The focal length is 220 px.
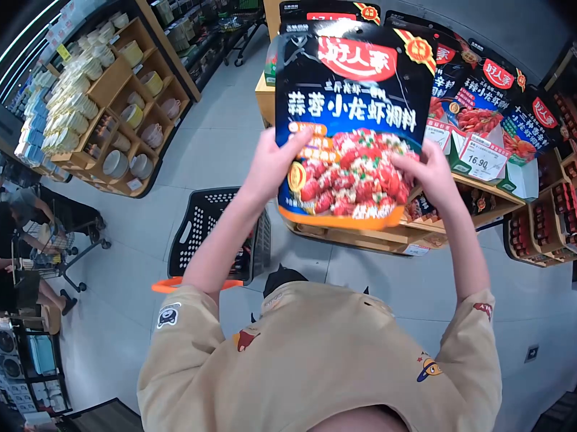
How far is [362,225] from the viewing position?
0.27 meters

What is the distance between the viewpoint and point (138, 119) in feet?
4.57

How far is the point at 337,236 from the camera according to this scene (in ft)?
4.42

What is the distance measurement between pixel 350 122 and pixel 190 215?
1.01m

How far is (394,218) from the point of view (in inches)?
10.85

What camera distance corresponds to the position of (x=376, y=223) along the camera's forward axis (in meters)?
0.27

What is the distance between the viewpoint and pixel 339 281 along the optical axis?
1393 millimetres

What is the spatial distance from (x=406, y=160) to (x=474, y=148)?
0.938 ft

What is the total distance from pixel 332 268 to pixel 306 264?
0.563 ft

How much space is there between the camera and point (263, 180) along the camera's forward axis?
0.25m

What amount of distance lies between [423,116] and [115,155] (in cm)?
199.8

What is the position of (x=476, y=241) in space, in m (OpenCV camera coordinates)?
(0.266, 0.032, 0.229)

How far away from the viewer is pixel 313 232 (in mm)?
1382

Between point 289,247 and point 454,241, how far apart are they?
1269 millimetres

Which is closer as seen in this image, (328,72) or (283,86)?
(328,72)

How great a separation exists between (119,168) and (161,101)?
0.84 m

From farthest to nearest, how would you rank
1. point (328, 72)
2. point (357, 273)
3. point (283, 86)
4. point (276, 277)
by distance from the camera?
point (357, 273) > point (276, 277) > point (283, 86) > point (328, 72)

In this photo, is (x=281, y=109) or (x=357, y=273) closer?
(x=281, y=109)

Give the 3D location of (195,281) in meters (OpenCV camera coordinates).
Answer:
(-0.146, 0.102, 0.317)

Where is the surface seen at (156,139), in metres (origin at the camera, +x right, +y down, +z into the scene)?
(-1.262, -0.739, 1.752)

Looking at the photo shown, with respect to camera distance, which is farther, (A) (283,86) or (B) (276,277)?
(B) (276,277)

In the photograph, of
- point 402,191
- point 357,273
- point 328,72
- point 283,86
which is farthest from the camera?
point 357,273

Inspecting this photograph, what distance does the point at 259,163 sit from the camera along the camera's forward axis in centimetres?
24.8
